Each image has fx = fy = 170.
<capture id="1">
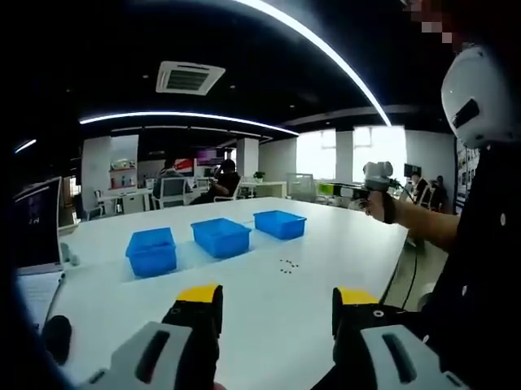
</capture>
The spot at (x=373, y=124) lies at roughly 3.72 m from the camera.
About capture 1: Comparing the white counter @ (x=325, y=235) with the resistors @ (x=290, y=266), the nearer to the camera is the resistors.
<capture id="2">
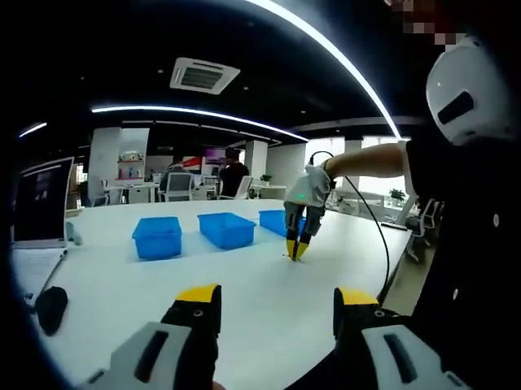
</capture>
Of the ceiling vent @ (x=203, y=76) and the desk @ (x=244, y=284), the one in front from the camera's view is the desk.
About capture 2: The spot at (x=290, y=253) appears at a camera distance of 0.38 m.
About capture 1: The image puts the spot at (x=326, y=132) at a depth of 4.61 m.
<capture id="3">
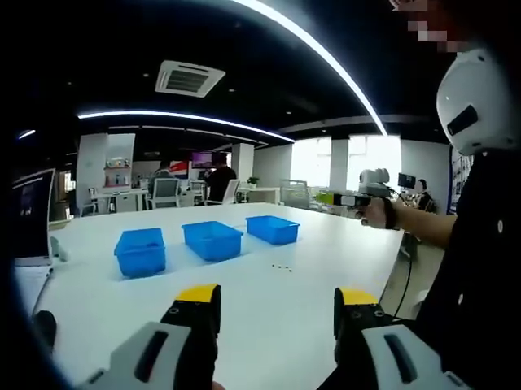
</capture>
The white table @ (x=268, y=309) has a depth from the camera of 0.22 m.
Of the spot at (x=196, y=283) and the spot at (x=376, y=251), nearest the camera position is the spot at (x=196, y=283).
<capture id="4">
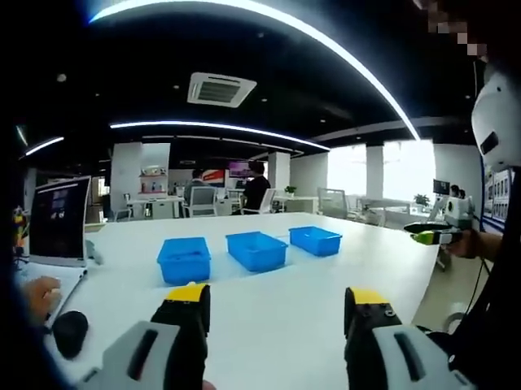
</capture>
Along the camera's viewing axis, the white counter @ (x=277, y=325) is 0.21 m out.
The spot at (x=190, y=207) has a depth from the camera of 2.31 m.
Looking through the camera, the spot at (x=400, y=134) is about 2.85 m away.
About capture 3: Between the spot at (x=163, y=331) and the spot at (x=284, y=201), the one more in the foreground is the spot at (x=163, y=331).
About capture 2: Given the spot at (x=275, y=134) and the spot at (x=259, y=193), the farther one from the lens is the spot at (x=275, y=134).
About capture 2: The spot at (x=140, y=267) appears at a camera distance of 0.24 m.
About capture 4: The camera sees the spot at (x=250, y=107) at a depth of 2.81 m.
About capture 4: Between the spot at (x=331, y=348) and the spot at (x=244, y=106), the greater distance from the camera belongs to the spot at (x=244, y=106).
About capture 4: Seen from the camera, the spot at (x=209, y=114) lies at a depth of 2.96 m.
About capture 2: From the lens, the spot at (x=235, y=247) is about 0.43 m away.
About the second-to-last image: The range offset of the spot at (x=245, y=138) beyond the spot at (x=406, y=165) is 1.53 m.
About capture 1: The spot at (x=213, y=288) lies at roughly 0.10 m from the camera.
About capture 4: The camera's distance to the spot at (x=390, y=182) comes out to 3.31 m.
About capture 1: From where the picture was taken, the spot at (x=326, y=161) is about 4.74 m away.
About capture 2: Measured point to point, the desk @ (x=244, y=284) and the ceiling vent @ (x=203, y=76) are 2.67 m apart.
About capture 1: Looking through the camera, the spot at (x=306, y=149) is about 4.98 m away.
